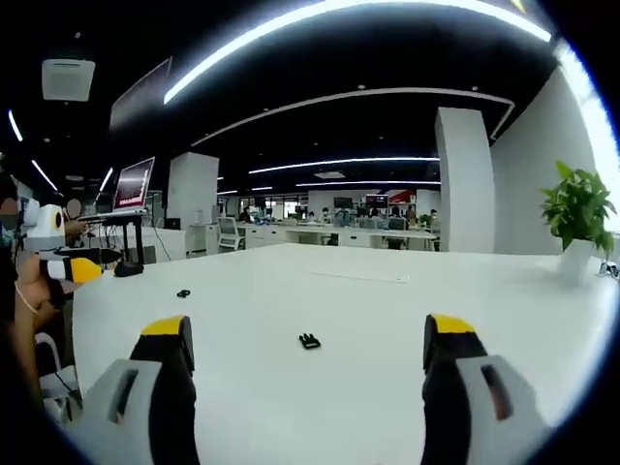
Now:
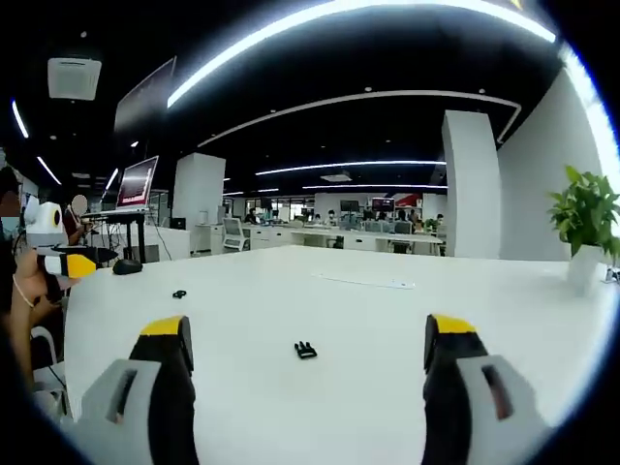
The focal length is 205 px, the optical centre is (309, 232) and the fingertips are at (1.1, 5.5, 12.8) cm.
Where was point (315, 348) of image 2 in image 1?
[318, 338]
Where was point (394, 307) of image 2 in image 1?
[392, 301]
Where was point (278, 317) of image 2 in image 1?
[280, 312]
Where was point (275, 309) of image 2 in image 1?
[276, 305]
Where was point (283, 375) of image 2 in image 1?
[289, 365]
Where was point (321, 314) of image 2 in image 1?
[321, 308]
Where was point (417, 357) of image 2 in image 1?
[417, 355]
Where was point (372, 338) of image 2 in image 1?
[371, 329]
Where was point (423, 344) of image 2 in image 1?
[423, 344]
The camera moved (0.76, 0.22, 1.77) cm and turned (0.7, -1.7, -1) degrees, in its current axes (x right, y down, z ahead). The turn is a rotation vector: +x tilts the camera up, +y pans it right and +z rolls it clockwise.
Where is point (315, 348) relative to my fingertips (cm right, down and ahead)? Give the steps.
In image 1: (318, 338)
Lens distortion: too large to triangulate
Depth by eye ~ 21.7 cm
Right of the camera ~ 0.7 cm
Down from the camera ~ 13.9 cm
Offset = (right, down, depth) - fingertips = (0.7, 13.9, 21.7) - (1.1, 5.5, 12.8) = (-0.4, 8.4, 8.9) cm
Would the fingertips close on that exact spot? no
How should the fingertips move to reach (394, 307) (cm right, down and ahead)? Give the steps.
In image 1: (392, 301)
Lens distortion: too large to triangulate
Depth by eye ~ 33.1 cm
Right of the camera ~ 15.6 cm
Down from the camera ~ 13.8 cm
Offset = (right, down, depth) - fingertips = (15.6, 13.8, 33.1) - (1.1, 5.5, 12.8) = (14.5, 8.3, 20.3) cm
Would the fingertips close on that exact spot? no
